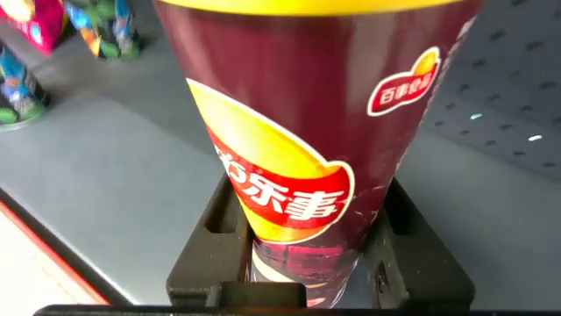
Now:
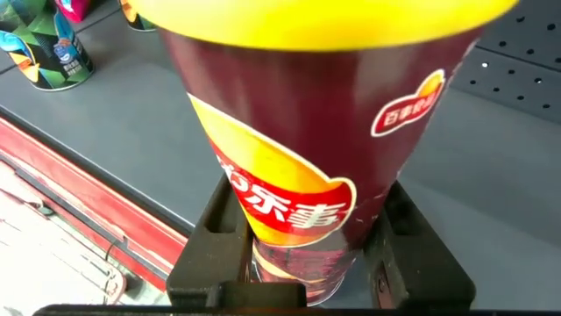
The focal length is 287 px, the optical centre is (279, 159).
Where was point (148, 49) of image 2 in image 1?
[109, 83]
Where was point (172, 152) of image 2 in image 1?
[106, 199]
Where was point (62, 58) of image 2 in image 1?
[11, 96]
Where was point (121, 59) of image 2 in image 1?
[80, 93]
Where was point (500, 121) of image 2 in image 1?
[466, 167]
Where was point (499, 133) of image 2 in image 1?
[463, 182]
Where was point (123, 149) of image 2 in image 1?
[57, 195]
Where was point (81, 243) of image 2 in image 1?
hidden
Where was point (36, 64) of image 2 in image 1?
out of view
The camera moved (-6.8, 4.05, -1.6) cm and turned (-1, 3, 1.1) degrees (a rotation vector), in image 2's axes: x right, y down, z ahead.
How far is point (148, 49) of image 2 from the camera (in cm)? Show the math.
Same point in image 1: (109, 83)
Lens distortion: small
With the camera's turn undone = (109, 83) rotated by (1, -3, -1.1) degrees = (86, 79)
Parallax in x = 86 - 148 = -62 px
Pixels from centre = 86 - 279 = -193 px
Depth = (focal length * move right - pixels from centre * move ahead) / parallax = (287 * (-6.8) - (-193) * (-1.6)) / (-62) = (-1951.6 - 308.8) / (-62) = -2260.4 / (-62) = 36.5 cm
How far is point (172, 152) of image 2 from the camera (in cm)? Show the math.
Same point in image 1: (106, 199)
Lens distortion: small
With the camera's turn undone = (106, 199) rotated by (1, -3, -1.1) degrees = (86, 199)
Parallax in x = 86 - 172 = -86 px
Pixels from centre = 86 - 279 = -193 px
Depth = (focal length * move right - pixels from centre * move ahead) / parallax = (287 * (-6.8) - (-193) * (-1.6)) / (-86) = (-1951.6 - 308.8) / (-86) = -2260.4 / (-86) = 26.3 cm
